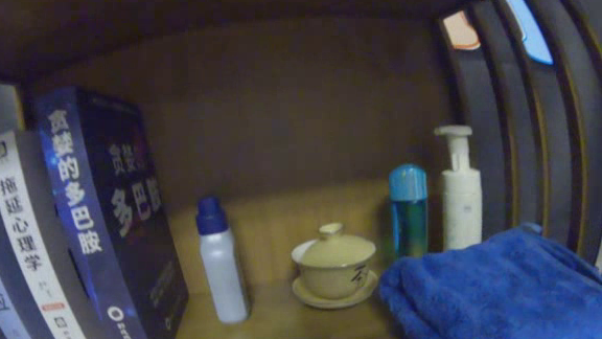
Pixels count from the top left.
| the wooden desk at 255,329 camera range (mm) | 269 |
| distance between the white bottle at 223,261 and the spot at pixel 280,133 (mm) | 174 |
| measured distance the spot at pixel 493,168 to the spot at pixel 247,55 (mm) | 330 |
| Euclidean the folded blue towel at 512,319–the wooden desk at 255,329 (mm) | 215 |
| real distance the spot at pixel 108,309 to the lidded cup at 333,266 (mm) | 194 |
